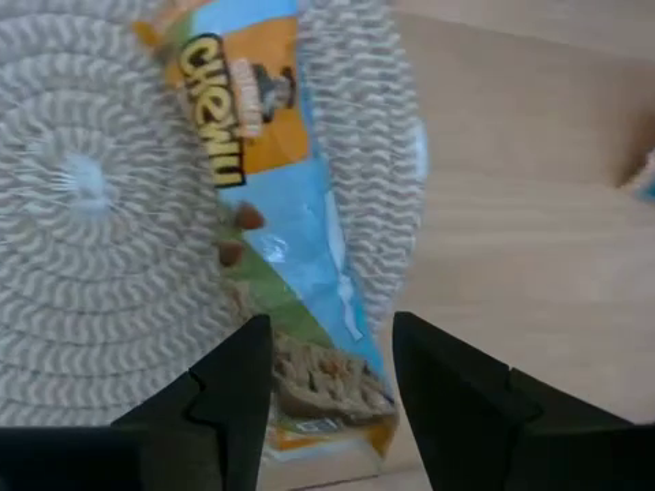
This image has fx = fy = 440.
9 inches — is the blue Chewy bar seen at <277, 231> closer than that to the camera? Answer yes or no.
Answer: yes
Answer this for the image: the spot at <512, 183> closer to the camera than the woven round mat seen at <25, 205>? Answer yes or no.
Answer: no
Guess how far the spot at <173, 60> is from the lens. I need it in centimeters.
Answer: about 10.5 centimeters
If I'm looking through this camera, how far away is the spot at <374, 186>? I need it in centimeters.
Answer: about 14.6 centimeters
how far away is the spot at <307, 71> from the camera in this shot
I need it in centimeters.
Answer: about 13.1 centimeters
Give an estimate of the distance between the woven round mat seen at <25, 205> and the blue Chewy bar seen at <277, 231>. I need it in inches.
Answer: about 2.8 inches
